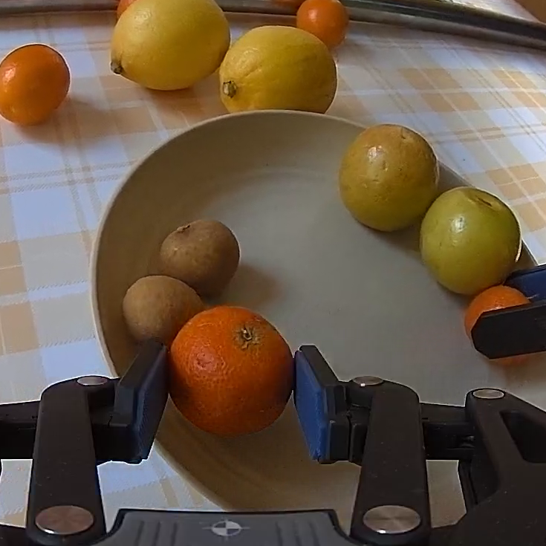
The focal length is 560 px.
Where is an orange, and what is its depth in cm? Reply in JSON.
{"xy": [231, 374], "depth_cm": 13.8}
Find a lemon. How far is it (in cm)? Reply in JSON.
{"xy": [169, 39], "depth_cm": 26.0}
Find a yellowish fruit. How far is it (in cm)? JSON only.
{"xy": [388, 180], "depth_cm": 23.1}
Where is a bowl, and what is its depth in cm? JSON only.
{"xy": [347, 290], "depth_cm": 22.7}
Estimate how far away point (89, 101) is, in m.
0.276
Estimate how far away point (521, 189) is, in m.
0.316
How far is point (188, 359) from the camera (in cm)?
14.2
